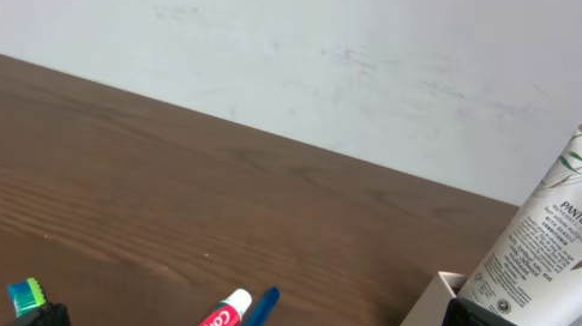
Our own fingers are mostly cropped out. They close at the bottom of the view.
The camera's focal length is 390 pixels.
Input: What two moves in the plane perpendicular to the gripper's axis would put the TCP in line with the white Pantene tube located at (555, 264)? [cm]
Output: 16.2 cm to the right and 5.5 cm down
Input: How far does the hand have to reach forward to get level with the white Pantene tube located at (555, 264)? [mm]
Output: 93 mm
